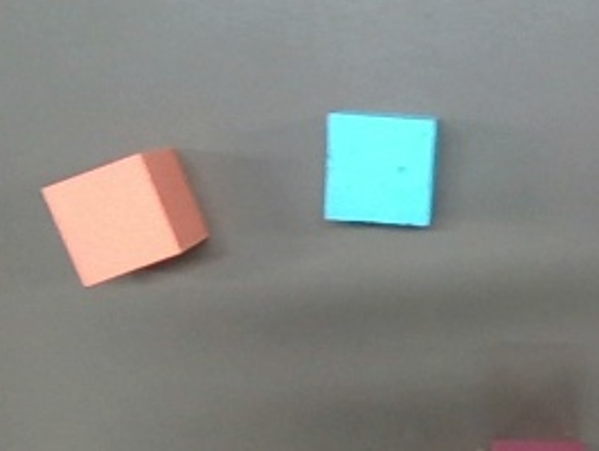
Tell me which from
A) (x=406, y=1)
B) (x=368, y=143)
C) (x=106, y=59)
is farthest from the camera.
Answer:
(x=106, y=59)

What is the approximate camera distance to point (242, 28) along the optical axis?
543 mm

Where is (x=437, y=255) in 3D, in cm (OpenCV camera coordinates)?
(8.8, 1.9, 54.5)

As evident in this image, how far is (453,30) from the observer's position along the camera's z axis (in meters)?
0.522

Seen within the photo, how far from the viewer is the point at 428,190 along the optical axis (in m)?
0.480

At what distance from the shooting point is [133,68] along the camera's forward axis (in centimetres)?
55.7

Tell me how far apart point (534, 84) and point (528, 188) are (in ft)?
0.209

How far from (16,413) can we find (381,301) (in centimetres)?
25.3

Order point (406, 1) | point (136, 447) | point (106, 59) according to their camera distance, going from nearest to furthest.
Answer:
point (406, 1) < point (106, 59) < point (136, 447)

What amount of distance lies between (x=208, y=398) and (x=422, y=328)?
0.484 ft

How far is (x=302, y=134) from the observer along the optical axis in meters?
0.547

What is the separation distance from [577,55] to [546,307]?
0.159 metres

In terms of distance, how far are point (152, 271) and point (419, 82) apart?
207mm

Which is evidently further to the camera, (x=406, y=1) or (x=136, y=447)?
(x=136, y=447)

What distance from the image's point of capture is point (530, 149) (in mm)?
526

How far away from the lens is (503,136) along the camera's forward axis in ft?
1.730

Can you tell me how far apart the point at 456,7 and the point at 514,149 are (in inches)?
3.65

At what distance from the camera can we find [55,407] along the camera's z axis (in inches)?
23.66

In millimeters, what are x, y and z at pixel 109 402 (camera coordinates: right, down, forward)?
(-122, 116, 595)

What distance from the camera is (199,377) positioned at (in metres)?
0.583

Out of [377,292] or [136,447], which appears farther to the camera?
[136,447]

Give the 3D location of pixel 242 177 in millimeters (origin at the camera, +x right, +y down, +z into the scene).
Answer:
(-34, -30, 557)
